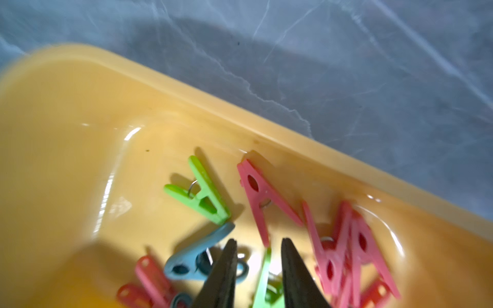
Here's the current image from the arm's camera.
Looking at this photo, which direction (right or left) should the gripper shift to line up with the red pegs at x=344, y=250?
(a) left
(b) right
(b)
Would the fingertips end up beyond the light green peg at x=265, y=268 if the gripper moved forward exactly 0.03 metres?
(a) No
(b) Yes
(b)
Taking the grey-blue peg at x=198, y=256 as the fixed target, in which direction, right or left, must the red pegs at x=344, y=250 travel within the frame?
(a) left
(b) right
(a)
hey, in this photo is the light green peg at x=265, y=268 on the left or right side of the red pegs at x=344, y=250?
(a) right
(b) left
(b)
